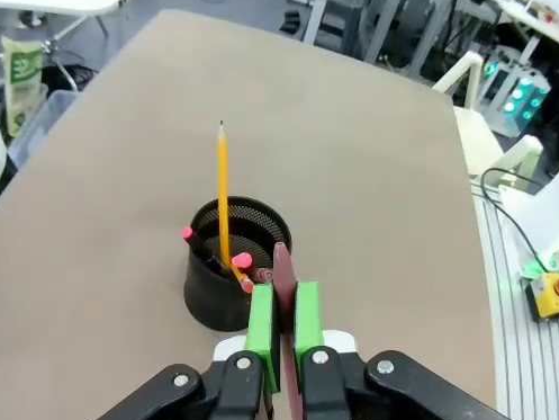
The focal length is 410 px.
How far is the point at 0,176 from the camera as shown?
1.791 ft

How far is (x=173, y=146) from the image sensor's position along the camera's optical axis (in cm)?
50.2

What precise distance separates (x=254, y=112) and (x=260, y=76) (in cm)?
9.7

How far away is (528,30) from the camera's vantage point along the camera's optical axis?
2114mm

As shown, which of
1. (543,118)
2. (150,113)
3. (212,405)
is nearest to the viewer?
(212,405)

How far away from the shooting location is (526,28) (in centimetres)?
213.6

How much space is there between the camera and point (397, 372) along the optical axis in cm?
9.7

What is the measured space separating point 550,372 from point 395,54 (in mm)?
2188

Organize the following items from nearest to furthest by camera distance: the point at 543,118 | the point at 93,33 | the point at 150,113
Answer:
the point at 150,113 < the point at 93,33 < the point at 543,118

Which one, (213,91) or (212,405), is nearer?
(212,405)

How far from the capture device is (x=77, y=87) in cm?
186.2

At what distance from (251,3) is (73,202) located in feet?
9.61

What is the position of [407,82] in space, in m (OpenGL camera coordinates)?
(0.251, 0.248, -0.747)

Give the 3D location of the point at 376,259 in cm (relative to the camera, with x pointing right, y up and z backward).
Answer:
(11.3, -5.8, -46.6)

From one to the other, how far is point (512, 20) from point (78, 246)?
2.90 m

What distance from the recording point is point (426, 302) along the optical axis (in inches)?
17.45

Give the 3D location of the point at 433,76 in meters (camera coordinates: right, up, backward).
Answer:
(0.993, 0.860, -2.410)

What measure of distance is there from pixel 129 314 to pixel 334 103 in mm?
452

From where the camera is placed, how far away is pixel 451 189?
1.890ft

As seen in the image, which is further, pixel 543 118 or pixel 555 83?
pixel 543 118

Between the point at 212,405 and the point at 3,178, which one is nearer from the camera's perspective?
the point at 212,405

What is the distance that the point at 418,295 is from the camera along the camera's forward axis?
1.467 ft

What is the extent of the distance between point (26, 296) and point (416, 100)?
0.69m
